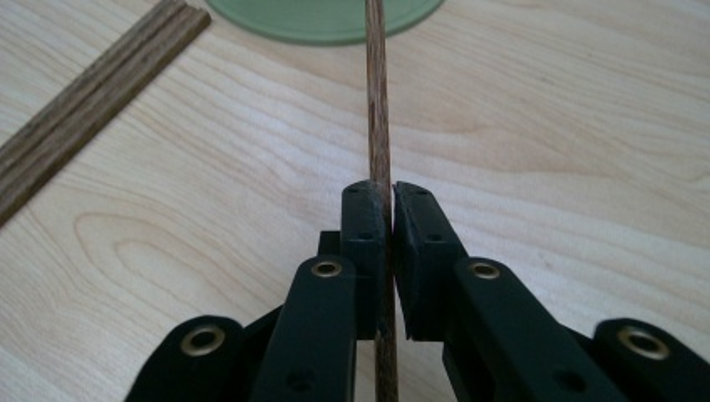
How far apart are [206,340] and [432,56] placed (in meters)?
0.177

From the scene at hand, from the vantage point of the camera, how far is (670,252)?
0.150 m

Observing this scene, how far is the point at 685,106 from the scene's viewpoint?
185 mm

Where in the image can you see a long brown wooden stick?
[374,101]

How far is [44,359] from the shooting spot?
0.409 ft

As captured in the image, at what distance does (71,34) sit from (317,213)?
0.542ft

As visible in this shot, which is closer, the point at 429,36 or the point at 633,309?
the point at 633,309

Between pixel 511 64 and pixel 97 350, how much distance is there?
0.223 m

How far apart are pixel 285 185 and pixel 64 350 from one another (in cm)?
9.8

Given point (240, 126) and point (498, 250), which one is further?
point (240, 126)

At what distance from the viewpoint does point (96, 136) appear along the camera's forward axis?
0.533 ft

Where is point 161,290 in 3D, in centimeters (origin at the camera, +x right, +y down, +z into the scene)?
(-7.2, 3.4, 13.5)

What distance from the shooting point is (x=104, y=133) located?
164 millimetres

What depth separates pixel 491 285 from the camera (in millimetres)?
67

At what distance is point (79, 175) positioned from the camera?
0.154 m

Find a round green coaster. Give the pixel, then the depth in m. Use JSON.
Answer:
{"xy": [318, 17], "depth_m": 0.195}

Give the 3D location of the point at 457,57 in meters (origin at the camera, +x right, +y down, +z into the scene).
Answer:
(0.055, -0.076, 0.192)

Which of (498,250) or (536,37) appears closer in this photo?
(498,250)

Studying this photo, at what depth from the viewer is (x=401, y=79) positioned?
0.184m
